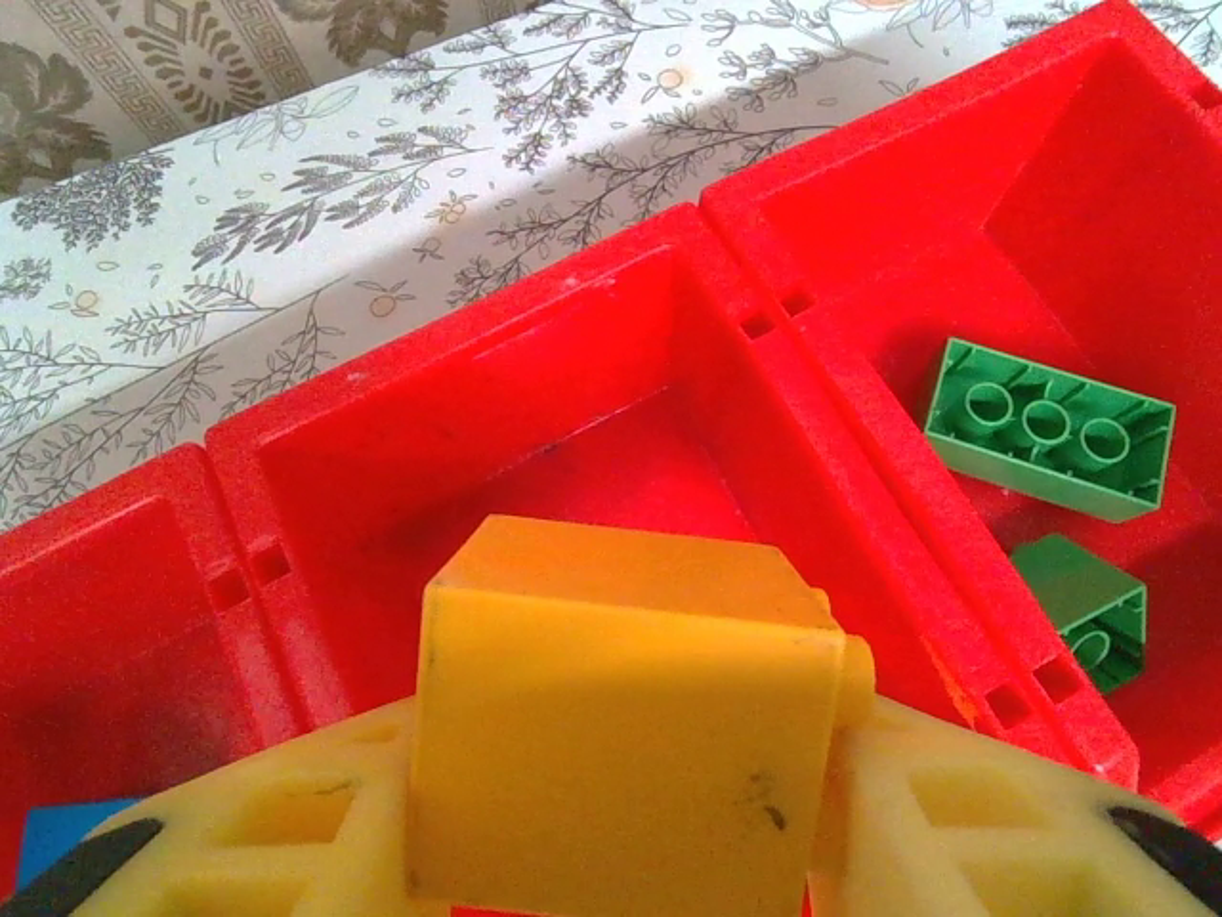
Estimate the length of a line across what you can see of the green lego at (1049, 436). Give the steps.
Actual size: about 3.6 cm
Opposite edges: (1031, 495), (1069, 372)
Size in the image = sqrt((1069 - 1031)^2 + (495 - 372)^2) = 129 px
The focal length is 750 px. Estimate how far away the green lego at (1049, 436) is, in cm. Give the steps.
Depth = focal length * actual size / size in the image = 750 * 3.6 / 129 = 20.9 cm
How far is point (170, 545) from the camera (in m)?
0.171
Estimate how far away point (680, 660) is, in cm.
6.8
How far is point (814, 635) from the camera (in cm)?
6.8
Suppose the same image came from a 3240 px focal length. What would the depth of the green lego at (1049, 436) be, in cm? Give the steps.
Depth = focal length * actual size / size in the image = 3240 * 3.6 / 129 = 90.4 cm
